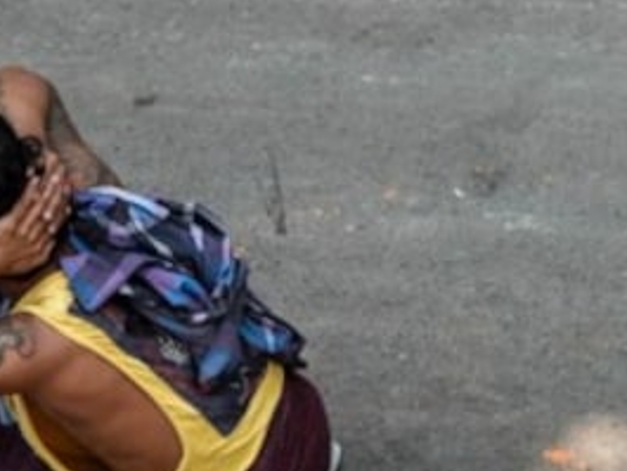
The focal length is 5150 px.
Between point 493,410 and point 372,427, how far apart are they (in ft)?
0.84

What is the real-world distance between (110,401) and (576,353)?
90.6 inches

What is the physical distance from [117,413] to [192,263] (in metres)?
0.34

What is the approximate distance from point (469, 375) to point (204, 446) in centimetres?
187

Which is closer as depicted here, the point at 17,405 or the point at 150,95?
the point at 17,405

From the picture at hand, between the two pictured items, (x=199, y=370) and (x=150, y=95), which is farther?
(x=150, y=95)

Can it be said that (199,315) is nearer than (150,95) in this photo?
Yes

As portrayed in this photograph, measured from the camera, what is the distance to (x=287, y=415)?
31.4 ft

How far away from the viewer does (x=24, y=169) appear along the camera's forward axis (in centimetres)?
878

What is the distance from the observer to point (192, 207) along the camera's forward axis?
9363mm

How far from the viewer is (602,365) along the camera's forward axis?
10940 mm

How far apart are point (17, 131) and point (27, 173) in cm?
85

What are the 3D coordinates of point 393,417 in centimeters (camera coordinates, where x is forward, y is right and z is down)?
(1081, 17, 38)

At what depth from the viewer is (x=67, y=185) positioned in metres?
8.90

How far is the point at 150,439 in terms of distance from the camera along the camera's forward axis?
9.04 metres

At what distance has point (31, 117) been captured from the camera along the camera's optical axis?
9.73m

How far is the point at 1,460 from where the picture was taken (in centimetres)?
977

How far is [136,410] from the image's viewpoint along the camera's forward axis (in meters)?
8.96

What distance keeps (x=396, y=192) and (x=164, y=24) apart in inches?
51.2

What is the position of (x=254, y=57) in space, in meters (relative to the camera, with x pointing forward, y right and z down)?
(12.75, -0.15, -0.44)

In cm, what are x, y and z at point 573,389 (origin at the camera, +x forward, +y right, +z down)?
(1084, 55, 32)
